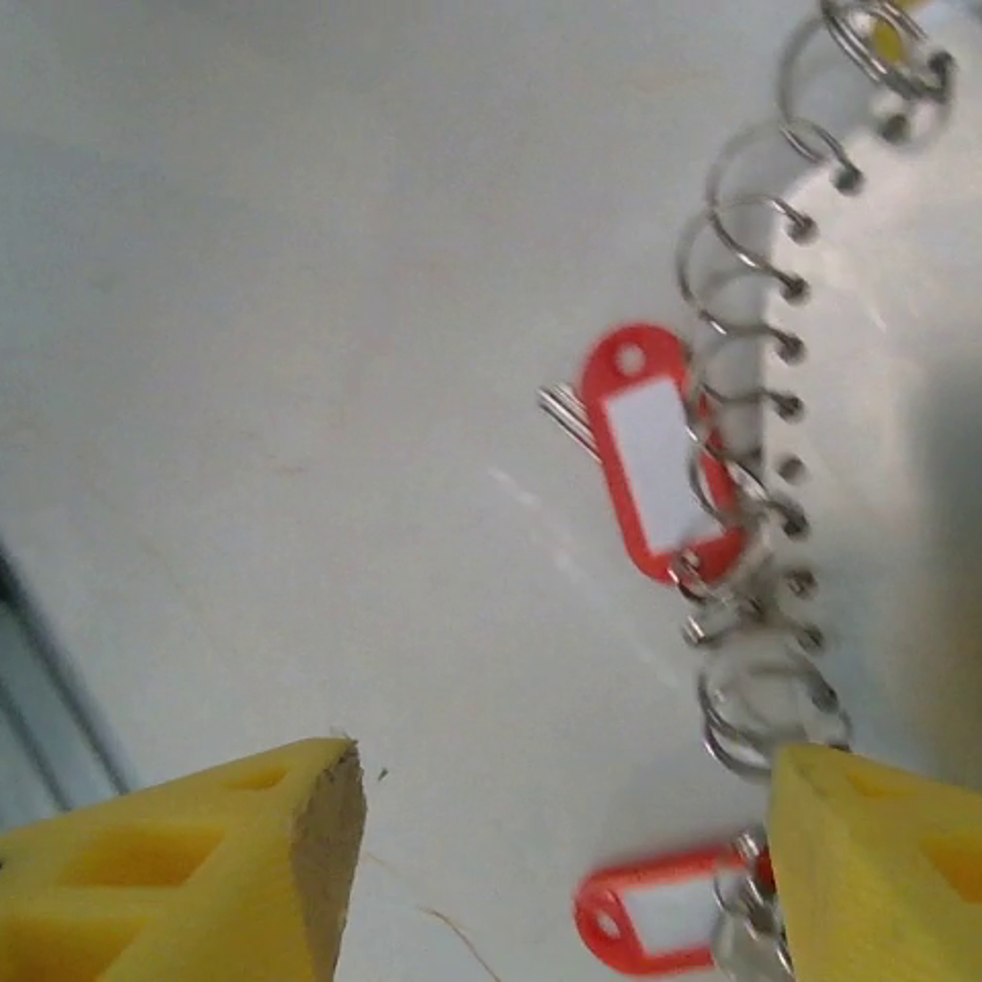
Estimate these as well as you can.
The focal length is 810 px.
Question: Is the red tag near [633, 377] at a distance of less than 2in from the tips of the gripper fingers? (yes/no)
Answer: No.

